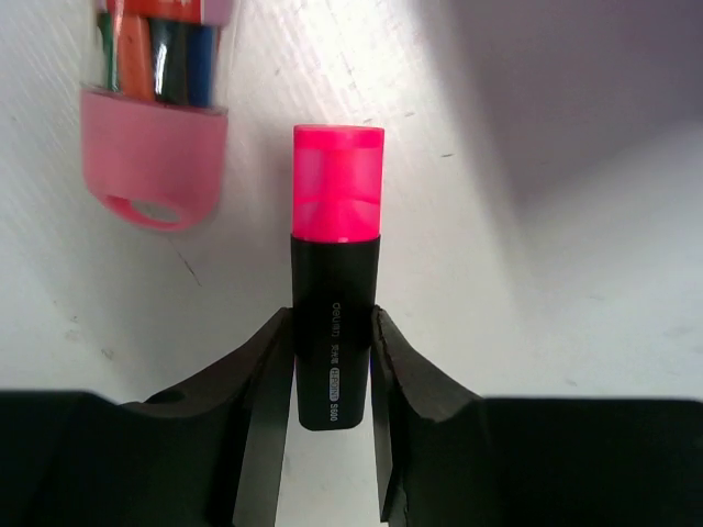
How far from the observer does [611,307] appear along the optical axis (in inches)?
8.80

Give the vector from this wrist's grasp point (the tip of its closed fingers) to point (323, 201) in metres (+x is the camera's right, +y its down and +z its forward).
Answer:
(-0.002, -0.036, -0.028)

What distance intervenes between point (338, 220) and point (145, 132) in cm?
5.9

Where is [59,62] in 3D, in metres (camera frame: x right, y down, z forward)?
(-0.098, -0.070, 0.142)

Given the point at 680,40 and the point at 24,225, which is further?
the point at 680,40

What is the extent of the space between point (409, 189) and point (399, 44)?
55 mm

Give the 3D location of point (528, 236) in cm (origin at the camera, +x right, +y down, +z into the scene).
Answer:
(8.2, -1.6, 19.9)

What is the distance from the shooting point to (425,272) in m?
0.196

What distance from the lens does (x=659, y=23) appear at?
0.175 meters

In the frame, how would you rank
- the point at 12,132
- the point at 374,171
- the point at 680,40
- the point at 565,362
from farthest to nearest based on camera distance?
1. the point at 565,362
2. the point at 680,40
3. the point at 12,132
4. the point at 374,171

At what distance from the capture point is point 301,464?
222mm

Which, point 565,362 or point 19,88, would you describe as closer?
point 19,88

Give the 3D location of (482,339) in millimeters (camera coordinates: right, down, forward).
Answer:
(66, 35, 215)

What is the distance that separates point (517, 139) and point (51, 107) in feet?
0.581

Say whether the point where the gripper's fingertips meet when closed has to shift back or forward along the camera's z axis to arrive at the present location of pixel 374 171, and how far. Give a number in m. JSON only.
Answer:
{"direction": "back", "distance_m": 0.026}

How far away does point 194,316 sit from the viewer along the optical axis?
0.599 feet

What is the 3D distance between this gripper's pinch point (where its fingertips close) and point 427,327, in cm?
7.2

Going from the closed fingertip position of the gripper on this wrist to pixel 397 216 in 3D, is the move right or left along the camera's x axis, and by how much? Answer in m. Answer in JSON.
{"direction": "right", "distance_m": 0.026}

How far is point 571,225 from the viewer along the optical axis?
20.1 centimetres

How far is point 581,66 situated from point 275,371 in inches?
6.79

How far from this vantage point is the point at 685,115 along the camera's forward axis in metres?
0.192

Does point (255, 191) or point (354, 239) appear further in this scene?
point (255, 191)

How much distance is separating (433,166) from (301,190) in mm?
76

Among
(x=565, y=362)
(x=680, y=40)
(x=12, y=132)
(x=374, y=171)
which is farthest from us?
(x=565, y=362)

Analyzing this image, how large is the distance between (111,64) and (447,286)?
0.152 meters

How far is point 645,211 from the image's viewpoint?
0.676 ft

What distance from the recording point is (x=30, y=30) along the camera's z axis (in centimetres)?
13.8
